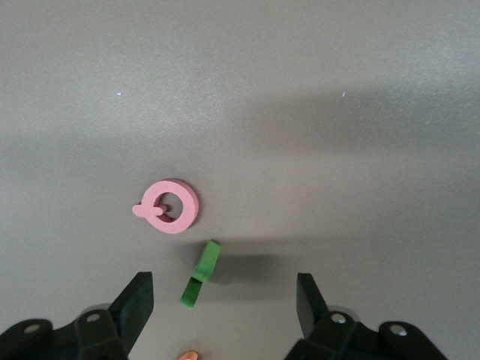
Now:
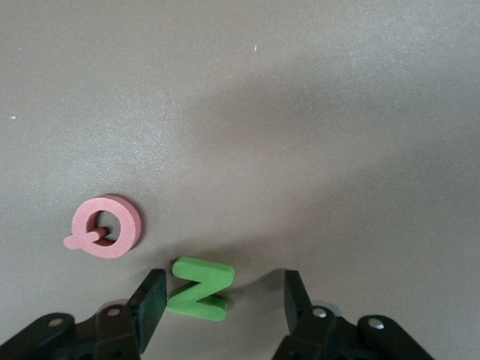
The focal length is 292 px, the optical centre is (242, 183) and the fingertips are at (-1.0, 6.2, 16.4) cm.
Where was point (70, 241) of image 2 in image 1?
[137, 210]
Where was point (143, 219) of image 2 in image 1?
[201, 206]
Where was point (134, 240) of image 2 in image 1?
[191, 223]
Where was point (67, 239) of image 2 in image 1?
[135, 207]
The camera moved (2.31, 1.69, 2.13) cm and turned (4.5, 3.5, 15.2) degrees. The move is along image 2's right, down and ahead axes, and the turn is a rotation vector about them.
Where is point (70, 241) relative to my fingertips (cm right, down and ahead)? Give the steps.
Same point in image 1: (137, 210)
Lens distortion: small
Without the rotation = (137, 210) rotated by (-4.5, -3.5, -15.2) degrees = (129, 264)
Parallax in x = 129 − 70 = 59 px
Pixels from centre = 129 − 242 = -113 px
Depth = (focal length × move right − pixels from centre × move ahead) ÷ parallax = (292 × 2.31 − (-113) × 2.13) ÷ 59 = (674.52 − (-240.69)) ÷ 59 = 915.21 ÷ 59 = 15.5 cm
Right of the camera ≈ -9.3 cm
Down from the camera ≈ 3.2 cm
Offset = (right, down, depth) − fingertips = (-9.3, 3.2, 15.5) − (-1.0, 6.2, 16.4) = (-8.3, -3.0, -0.9) cm
Would the fingertips close on that exact spot? no
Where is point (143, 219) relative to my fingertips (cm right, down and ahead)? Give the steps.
Same point in image 1: (201, 206)
Lens distortion: small
Without the rotation = (201, 206) rotated by (-4.5, -3.5, -15.2) degrees = (193, 242)
Parallax in x = 193 − 143 = 50 px
Pixels from centre = 193 − 242 = -49 px
Depth = (focal length × move right − pixels from centre × move ahead) ÷ parallax = (292 × 2.31 − (-49) × 2.13) ÷ 50 = (674.52 − (-104.37)) ÷ 50 = 778.89 ÷ 50 = 15.6 cm
Right of the camera = (x − centre x) × depth ÷ focal length = (143 − 242) × 15.6 ÷ 292 = -5.3 cm
Down from the camera = (y − centre y) × depth ÷ focal length = (219 − 183) × 15.6 ÷ 292 = 1.9 cm
Offset = (right, down, depth) − fingertips = (-5.3, 1.9, 15.6) − (-1.0, 6.2, 16.4) = (-4.3, -4.3, -0.8) cm
Would the fingertips close on that exact spot? no
